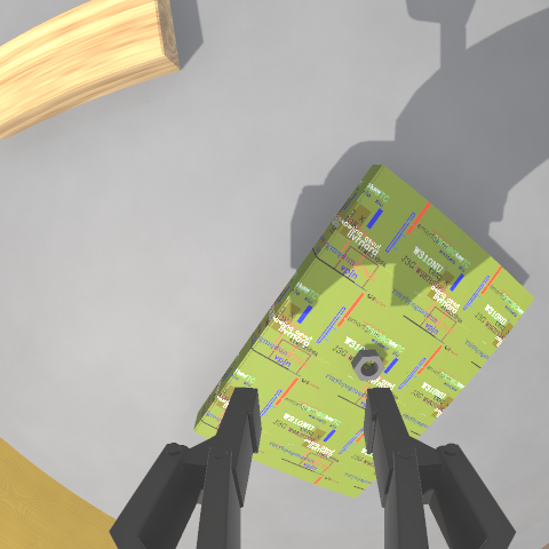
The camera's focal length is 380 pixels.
Forward gap along the approach axis between gripper tips and the book, in m?
0.07 m
Do we move right or left to line up with the nut?
Right
To grab the block, do I steer left or right?
Left
Gripper-to-book alignment offset, please. Measure in m.
0.03 m to the right and 0.02 m up
